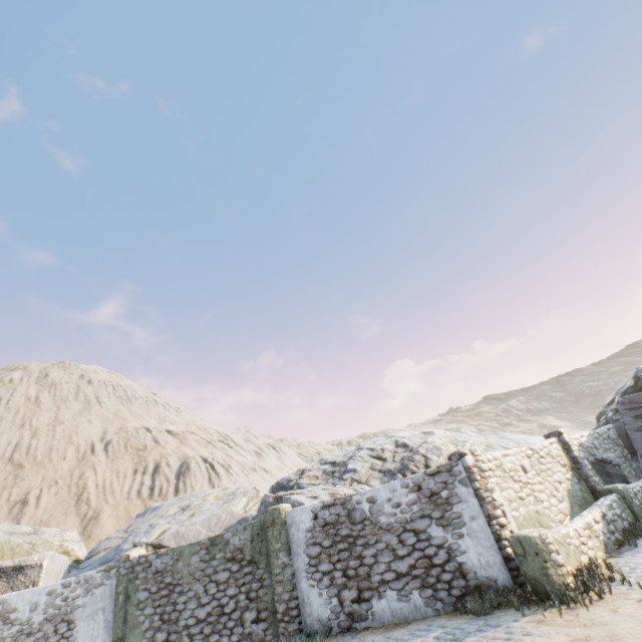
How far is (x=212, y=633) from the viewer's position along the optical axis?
9414 millimetres

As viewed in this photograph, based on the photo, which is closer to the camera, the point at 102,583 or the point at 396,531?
the point at 396,531

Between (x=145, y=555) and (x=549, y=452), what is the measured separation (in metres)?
14.5

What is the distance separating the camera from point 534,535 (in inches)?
279

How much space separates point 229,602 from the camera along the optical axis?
31.4 feet

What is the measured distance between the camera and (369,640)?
7297mm

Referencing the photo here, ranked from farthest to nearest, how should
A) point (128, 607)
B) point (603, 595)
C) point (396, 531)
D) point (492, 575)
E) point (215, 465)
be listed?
1. point (215, 465)
2. point (128, 607)
3. point (396, 531)
4. point (492, 575)
5. point (603, 595)

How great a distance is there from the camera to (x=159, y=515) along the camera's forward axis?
52.9 ft

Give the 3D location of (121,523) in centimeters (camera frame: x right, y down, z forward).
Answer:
(-1995, 2025, 3216)

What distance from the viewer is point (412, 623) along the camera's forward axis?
7562mm

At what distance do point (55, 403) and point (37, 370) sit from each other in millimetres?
18858

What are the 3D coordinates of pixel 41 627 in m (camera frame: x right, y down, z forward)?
(-9.61, 10.55, 11.05)

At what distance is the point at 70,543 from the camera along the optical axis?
58.3ft

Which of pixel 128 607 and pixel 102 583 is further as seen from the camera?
pixel 102 583

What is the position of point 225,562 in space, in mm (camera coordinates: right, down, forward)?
(-3015, 7592, 10102)

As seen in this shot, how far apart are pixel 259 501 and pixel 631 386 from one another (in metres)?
18.0

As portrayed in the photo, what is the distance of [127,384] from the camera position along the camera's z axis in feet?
255

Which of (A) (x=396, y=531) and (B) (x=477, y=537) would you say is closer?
(B) (x=477, y=537)

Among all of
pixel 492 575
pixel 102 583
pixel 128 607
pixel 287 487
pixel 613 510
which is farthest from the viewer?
pixel 287 487

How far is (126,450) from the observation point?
46750 millimetres

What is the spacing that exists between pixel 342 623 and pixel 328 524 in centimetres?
220

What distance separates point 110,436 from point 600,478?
60.0m

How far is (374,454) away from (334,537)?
10.2m
